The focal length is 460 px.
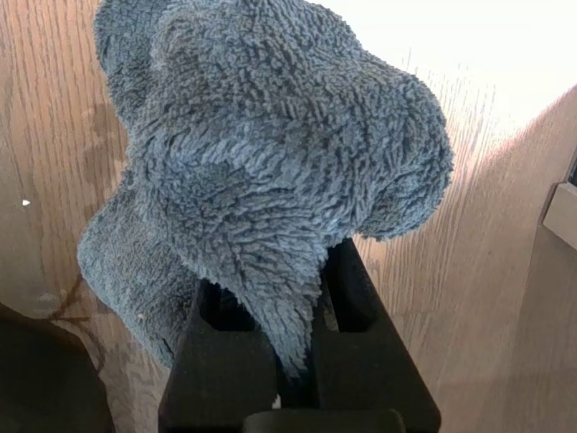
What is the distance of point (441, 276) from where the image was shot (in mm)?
650

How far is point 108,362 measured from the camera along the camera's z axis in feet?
1.898

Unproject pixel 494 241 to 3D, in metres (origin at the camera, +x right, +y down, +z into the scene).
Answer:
(0.267, 0.033, 0.641)

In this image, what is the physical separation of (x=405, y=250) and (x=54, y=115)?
441mm

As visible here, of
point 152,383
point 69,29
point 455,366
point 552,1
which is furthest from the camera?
point 455,366

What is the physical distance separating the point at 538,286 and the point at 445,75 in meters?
0.367

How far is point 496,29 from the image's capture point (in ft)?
1.606

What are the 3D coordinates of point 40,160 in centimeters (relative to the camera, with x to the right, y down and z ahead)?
(-24.6, -5.5, 43.0)

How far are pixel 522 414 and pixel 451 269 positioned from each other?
0.390 metres

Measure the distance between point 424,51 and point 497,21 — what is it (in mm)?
78

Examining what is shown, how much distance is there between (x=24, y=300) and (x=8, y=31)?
29.9 centimetres

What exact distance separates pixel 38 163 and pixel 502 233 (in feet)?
1.867

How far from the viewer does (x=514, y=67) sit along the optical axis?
516 millimetres

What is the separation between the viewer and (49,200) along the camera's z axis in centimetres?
45.3

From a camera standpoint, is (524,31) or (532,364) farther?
(532,364)

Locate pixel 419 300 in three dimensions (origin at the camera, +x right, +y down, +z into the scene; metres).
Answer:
(0.177, 0.115, 0.662)

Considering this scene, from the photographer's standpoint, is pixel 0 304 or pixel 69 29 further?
pixel 0 304

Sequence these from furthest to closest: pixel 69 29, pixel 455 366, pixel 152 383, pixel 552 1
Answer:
pixel 455 366 → pixel 152 383 → pixel 552 1 → pixel 69 29

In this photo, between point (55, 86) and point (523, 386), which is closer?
point (55, 86)

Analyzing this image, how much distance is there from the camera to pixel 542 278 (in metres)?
0.692

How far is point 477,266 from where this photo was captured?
2.152ft

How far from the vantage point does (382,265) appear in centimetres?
61.6

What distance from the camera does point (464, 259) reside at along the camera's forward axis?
0.644 meters
